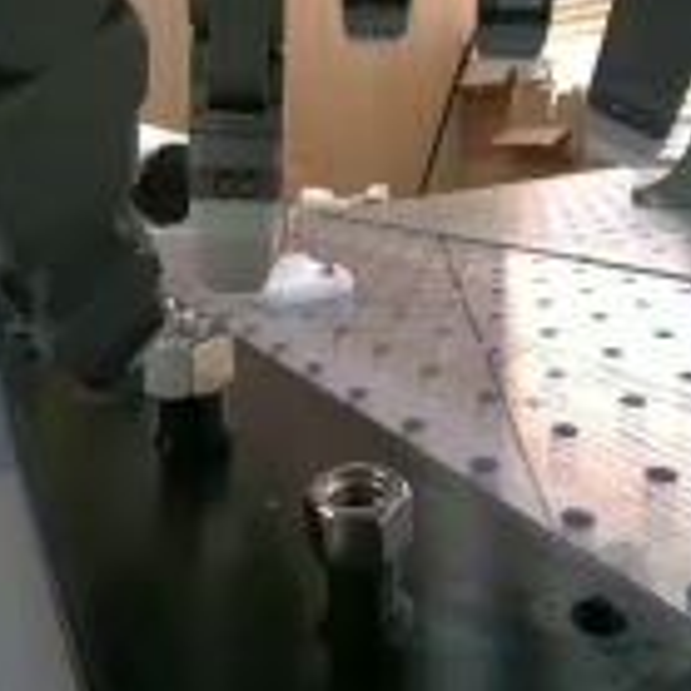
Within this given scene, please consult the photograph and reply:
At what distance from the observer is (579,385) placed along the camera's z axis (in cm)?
18.2

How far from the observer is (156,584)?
0.340 ft

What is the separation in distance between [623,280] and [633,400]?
0.400 ft

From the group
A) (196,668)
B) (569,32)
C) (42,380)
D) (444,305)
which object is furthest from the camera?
(569,32)

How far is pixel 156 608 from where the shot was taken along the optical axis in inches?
3.87

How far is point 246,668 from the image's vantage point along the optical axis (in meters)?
0.09

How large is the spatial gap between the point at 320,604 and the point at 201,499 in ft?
0.12

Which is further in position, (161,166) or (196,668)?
(161,166)

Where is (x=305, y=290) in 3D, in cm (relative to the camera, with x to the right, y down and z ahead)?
(-1.6, -1.7, 28.0)

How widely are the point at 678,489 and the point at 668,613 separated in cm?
4.7

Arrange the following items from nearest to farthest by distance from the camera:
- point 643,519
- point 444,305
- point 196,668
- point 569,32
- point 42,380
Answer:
1. point 196,668
2. point 643,519
3. point 42,380
4. point 444,305
5. point 569,32

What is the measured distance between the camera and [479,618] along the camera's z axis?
9.3 cm

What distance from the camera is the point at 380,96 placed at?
3.17m

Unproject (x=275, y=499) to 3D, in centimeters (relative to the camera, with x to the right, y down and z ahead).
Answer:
(-1.2, 2.0, 12.4)

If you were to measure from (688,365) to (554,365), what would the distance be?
0.04m

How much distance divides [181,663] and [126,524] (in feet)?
0.12

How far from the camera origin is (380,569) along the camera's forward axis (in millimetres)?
86

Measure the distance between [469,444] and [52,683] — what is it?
0.300 ft

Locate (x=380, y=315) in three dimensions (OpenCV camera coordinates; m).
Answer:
(0.013, -0.009, 0.255)

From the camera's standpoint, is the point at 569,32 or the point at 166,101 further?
the point at 569,32

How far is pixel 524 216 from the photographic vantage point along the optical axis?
46.1 centimetres

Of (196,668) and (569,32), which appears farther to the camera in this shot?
(569,32)

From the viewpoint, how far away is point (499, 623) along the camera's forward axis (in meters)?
0.09
